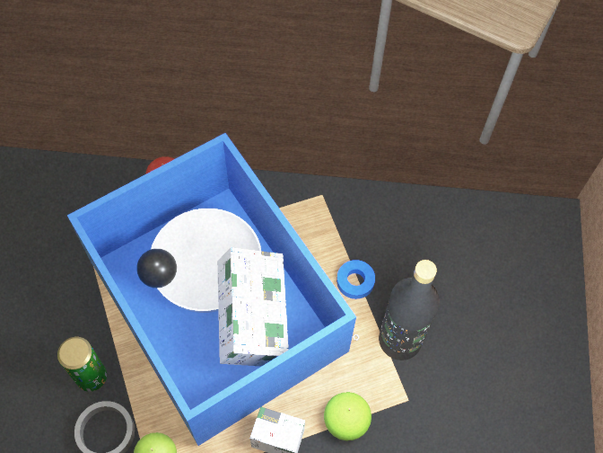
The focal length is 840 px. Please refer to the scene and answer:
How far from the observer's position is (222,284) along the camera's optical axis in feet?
4.510

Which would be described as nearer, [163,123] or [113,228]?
[113,228]

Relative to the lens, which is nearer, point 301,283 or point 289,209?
point 301,283

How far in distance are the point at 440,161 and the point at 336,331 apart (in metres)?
1.318

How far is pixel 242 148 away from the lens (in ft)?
8.281

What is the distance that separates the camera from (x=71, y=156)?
5.322 ft

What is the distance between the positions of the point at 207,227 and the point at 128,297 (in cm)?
18.7

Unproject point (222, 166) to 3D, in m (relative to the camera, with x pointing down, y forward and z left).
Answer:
(-0.108, 1.513, 0.142)

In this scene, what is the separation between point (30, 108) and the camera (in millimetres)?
2577

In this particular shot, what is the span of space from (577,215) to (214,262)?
68.8cm

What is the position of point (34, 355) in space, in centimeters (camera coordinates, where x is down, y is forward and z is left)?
(22.1, 144.2, 45.9)

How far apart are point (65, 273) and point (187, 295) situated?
229mm

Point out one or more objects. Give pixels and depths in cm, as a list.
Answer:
- bottle (409, 313): 127.1 cm
- ball (156, 268): 137.3 cm
- bowl (201, 254): 152.3 cm

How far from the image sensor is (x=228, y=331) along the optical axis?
132.1 cm

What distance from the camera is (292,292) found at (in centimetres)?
149.7

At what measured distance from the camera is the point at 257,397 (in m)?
1.348

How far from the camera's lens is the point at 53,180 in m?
1.598

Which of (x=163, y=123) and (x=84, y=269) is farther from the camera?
(x=163, y=123)
